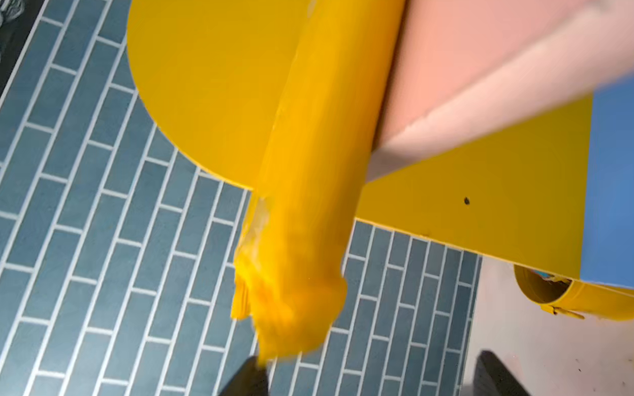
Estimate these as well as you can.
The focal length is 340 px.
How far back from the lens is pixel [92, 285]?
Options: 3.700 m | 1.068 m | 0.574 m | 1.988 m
0.574 m
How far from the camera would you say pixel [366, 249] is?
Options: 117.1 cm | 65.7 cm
65.7 cm
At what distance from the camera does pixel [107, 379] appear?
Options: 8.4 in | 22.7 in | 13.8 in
22.7 in
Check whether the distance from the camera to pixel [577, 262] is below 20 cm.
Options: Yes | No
No
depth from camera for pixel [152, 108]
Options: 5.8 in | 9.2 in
9.2 in
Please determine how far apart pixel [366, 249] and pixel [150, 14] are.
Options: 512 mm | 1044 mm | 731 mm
512 mm
